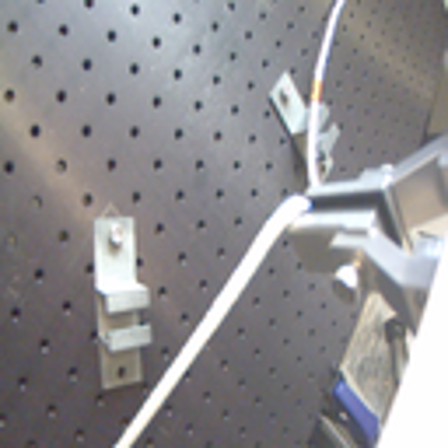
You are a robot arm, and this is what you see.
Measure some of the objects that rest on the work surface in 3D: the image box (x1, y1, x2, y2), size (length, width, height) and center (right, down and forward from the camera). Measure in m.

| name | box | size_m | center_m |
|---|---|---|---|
| silver metal bracket | [94, 217, 150, 388] | [0.088, 0.034, 0.028] | [-0.065, 0.041, 0.232] |

